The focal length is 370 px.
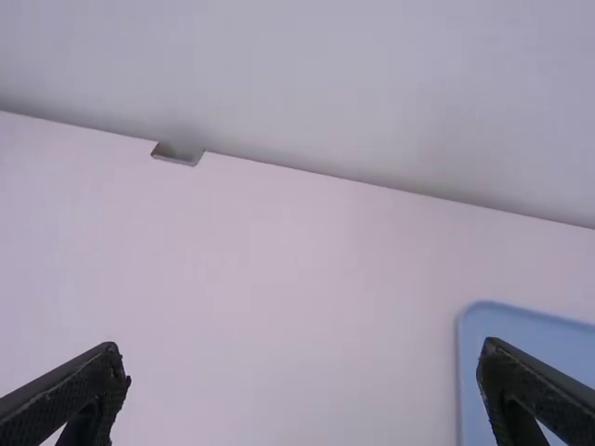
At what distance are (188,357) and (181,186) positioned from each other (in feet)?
0.69

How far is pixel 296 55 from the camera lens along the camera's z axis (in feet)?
1.27

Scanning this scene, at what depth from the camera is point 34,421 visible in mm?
65

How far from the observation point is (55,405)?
7.0cm

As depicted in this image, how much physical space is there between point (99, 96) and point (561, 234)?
0.62m

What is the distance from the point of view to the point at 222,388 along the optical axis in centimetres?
31.0

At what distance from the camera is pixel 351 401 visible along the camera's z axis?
310mm

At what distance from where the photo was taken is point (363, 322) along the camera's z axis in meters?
0.35

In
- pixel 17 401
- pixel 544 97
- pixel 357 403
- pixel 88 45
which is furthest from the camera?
pixel 88 45

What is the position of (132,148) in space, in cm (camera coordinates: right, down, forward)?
(-21.9, -10.5, 47.9)

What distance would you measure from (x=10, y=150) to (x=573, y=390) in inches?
23.19

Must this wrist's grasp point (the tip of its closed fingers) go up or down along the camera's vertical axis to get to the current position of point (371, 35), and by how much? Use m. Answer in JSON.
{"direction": "up", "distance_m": 0.225}

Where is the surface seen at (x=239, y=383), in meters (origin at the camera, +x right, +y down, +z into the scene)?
(-0.051, 0.135, 0.313)

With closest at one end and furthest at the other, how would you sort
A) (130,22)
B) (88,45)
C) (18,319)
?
1. (18,319)
2. (130,22)
3. (88,45)

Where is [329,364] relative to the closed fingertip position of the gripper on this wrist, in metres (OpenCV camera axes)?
(0.027, 0.089, 0.233)

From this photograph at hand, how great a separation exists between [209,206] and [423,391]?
294 millimetres

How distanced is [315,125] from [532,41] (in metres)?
0.23

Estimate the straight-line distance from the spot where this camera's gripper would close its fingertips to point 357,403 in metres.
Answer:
0.25

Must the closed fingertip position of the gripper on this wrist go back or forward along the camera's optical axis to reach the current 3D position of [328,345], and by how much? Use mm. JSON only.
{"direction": "forward", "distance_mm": 243}

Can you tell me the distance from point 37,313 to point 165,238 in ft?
0.44

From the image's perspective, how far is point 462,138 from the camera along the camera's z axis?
422 mm

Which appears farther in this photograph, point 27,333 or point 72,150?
point 72,150

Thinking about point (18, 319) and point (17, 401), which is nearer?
point (17, 401)

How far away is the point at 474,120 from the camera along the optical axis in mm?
401

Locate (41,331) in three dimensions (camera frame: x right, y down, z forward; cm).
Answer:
(-23.5, 9.5, 32.9)

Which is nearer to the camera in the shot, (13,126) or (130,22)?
(130,22)

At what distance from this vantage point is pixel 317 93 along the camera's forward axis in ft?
1.37
